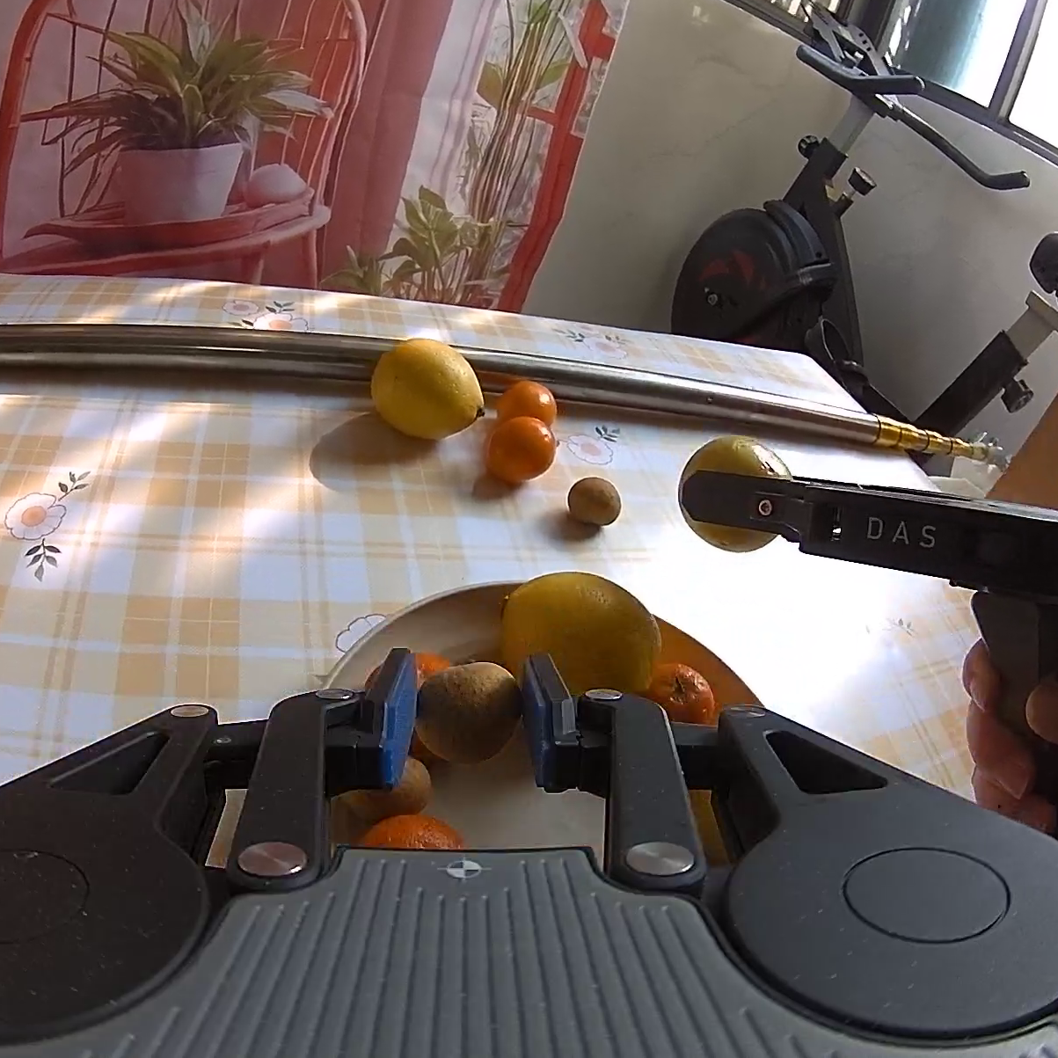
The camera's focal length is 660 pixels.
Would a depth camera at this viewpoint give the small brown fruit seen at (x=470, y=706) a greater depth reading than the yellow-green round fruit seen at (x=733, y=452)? no
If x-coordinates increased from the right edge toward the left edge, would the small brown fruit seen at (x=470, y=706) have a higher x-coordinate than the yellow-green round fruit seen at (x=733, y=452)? yes
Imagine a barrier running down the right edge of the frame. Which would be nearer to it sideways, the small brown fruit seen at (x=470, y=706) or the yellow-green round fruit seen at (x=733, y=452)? the yellow-green round fruit
